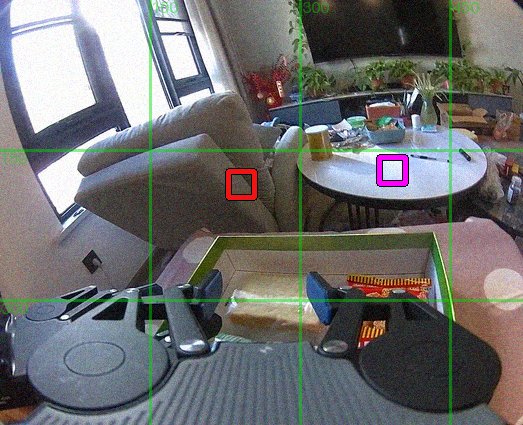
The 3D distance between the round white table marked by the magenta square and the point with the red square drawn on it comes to 456 mm.
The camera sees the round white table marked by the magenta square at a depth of 651 mm.
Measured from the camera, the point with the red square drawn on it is 560 mm away.
